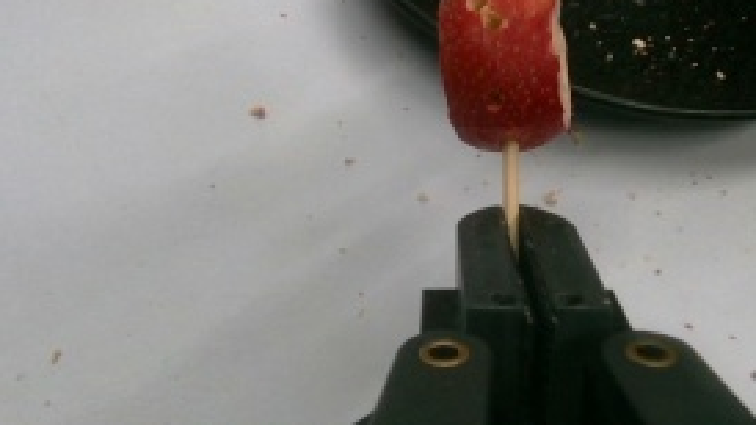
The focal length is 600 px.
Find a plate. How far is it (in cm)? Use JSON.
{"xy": [721, 12], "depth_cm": 22.8}
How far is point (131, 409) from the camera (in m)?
0.12
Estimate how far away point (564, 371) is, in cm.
7.3
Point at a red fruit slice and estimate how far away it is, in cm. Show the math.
Location: (500, 37)
Opposite edges: (443, 67), (564, 54)
Size in the image = √((564 - 443)² + (67 - 54)²) = 122 px
Real size ≈ 1.7 cm
Distance from the camera = focal length · real size / size in the image = 600 · 1.7 / 122 = 8.4 cm
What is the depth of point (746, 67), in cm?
20.1
